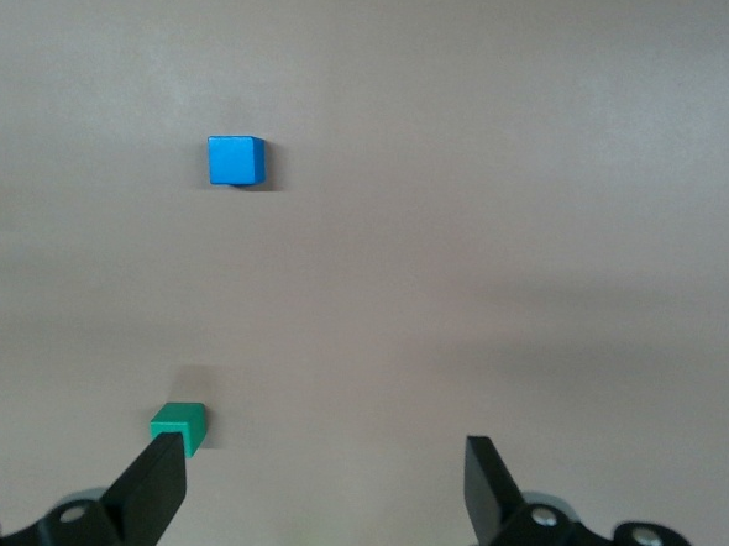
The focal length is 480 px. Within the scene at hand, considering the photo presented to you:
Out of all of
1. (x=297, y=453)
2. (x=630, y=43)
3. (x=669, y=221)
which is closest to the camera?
(x=630, y=43)

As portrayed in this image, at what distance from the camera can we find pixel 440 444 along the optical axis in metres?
0.617

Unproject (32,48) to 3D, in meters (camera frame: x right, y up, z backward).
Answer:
(-0.367, 0.249, -0.523)

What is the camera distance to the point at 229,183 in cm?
50.6

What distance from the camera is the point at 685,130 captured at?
0.529 meters

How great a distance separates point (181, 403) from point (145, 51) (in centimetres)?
42.2

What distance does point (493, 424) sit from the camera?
0.610 metres

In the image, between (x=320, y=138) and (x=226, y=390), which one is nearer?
(x=320, y=138)

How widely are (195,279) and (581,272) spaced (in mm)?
461

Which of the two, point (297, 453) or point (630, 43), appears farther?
point (297, 453)

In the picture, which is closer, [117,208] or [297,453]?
[117,208]

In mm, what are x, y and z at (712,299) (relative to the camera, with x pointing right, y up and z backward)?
(417, -32, -570)

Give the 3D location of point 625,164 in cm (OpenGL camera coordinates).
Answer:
(29.5, 12.2, -53.8)

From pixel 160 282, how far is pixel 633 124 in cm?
57.7

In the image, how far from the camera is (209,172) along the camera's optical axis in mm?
549

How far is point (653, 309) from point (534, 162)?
23.2 centimetres

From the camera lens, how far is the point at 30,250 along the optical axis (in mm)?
572

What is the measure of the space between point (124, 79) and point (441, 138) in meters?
0.361

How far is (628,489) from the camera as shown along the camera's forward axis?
2.056 feet

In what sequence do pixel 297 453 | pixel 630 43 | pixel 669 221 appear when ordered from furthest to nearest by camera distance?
pixel 297 453, pixel 669 221, pixel 630 43

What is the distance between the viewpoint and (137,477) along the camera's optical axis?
12.2 cm

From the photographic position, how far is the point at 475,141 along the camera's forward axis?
0.536 metres

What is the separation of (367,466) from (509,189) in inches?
15.47
